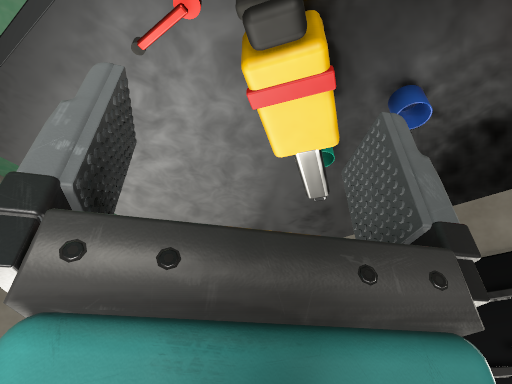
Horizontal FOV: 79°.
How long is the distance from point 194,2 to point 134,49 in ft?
0.38

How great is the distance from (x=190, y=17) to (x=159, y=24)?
4.4cm

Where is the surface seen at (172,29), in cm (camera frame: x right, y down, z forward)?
(-14.0, -27.2, 52.0)

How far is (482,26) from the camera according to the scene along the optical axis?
1.692ft

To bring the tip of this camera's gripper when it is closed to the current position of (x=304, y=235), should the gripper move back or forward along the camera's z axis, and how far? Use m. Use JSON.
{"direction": "back", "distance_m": 0.057}

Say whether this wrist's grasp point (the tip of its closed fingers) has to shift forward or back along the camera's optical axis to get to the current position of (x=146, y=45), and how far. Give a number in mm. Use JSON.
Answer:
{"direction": "forward", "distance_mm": 323}

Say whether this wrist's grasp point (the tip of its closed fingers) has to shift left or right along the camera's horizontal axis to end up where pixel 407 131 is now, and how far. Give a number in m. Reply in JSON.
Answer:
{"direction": "right", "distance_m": 0.058}

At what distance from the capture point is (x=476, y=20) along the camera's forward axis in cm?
50.8

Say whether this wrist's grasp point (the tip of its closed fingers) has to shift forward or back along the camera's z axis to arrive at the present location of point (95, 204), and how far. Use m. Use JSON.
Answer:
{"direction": "back", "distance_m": 0.036}

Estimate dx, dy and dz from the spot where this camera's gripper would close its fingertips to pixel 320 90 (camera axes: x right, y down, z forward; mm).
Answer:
(102, -131, 355)

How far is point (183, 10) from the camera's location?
41.3cm

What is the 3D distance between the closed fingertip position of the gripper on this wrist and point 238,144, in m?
0.62

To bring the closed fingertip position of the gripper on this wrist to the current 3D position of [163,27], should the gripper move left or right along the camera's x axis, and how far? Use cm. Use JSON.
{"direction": "left", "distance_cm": 12.6}

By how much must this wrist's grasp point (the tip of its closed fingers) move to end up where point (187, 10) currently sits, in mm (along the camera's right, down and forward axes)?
(-90, -216, 287)

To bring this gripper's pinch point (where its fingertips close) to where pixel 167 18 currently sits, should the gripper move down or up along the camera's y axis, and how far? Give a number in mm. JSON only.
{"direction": "up", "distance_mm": 208}

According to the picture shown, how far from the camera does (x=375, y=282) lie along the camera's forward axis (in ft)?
0.22

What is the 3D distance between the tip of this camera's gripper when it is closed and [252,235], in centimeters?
7.0

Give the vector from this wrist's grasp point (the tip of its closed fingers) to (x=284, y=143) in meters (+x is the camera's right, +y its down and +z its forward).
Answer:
(0.055, -0.064, 0.453)

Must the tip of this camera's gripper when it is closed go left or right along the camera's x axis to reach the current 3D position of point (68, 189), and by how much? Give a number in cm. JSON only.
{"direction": "left", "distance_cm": 4.4}
